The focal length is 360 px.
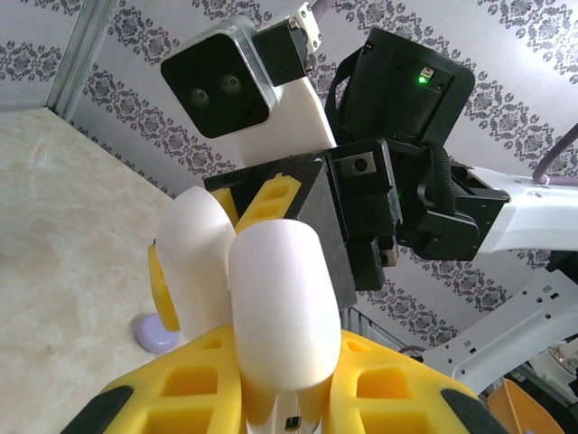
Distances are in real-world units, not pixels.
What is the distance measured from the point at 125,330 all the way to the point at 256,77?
1.204ft

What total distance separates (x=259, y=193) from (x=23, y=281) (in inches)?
14.61

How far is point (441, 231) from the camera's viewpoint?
0.767 ft

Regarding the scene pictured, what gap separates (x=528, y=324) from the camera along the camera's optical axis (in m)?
0.381

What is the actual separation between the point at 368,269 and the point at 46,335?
13.74 inches

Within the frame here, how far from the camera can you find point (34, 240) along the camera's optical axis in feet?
1.409

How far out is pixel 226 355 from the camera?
0.228 ft

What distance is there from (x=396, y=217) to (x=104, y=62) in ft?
2.404

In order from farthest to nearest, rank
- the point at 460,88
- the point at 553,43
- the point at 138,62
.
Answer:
1. the point at 138,62
2. the point at 553,43
3. the point at 460,88

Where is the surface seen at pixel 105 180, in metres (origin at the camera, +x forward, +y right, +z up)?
(0.606, -0.305, 0.068)

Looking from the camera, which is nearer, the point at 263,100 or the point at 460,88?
the point at 263,100

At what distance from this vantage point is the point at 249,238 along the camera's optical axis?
74mm

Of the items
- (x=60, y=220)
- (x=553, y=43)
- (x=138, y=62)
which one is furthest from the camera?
(x=138, y=62)

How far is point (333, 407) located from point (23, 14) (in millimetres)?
725

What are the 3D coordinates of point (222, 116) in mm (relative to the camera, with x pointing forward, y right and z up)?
(160, -27, 47)

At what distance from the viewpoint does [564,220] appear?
277 millimetres

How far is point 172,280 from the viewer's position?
0.301ft

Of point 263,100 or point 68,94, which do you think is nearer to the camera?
point 263,100

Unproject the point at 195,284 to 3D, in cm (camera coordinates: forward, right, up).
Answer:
(8.8, -2.2, -1.6)

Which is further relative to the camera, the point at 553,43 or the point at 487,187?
the point at 553,43

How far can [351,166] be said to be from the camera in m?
0.160

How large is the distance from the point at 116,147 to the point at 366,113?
2.215 feet

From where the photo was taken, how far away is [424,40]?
0.586 m
